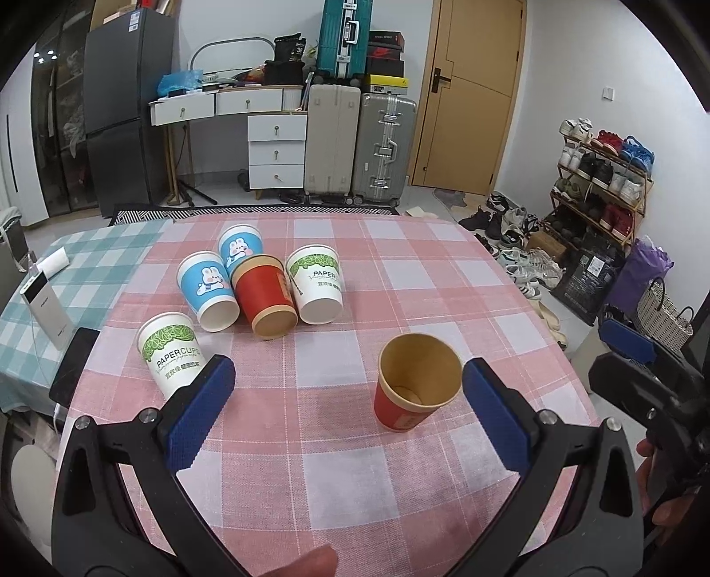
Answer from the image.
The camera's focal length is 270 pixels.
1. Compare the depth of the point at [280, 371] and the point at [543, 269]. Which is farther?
The point at [543, 269]
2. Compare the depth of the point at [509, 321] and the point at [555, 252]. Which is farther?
The point at [555, 252]
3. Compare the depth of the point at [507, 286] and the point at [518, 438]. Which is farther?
The point at [507, 286]
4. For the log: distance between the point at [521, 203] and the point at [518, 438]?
2774 millimetres
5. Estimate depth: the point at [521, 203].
2176 millimetres
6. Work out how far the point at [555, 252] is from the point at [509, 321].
1437 millimetres
